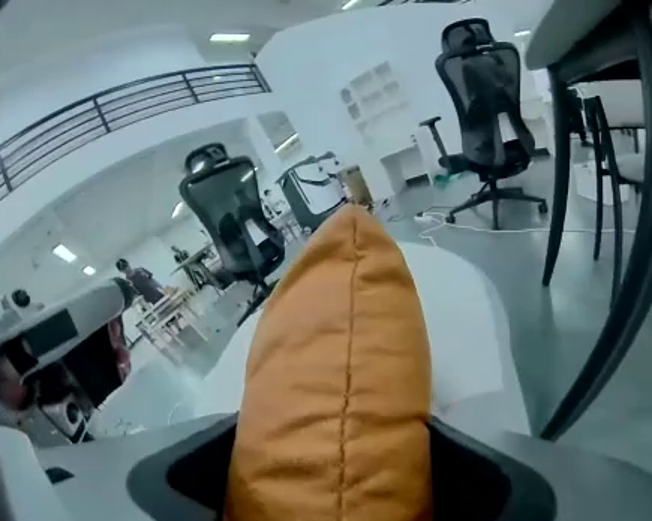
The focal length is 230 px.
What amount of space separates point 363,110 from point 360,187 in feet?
4.090

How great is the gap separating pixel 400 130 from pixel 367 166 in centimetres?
74.8

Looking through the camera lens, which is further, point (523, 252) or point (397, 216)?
point (397, 216)

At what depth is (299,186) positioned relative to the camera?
3.488 m

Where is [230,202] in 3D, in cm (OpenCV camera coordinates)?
(-55.2, -34.6, 128.9)

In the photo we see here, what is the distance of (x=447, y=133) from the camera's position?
9.588 feet

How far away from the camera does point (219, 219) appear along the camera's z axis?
1.244 meters

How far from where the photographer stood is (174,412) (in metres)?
1.070

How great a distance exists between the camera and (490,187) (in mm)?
1342

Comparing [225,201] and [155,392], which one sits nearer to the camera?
[225,201]

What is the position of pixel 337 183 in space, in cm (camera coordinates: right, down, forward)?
(19.2, -129.1, 380.2)

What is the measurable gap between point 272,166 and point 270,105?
1269 millimetres

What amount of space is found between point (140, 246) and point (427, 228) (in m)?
8.581

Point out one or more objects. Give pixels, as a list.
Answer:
- seat black office chairs (490, 99)

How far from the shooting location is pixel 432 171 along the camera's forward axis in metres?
3.093

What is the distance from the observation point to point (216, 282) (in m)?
1.408

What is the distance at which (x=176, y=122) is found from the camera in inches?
117.44

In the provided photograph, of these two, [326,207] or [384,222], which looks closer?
[384,222]
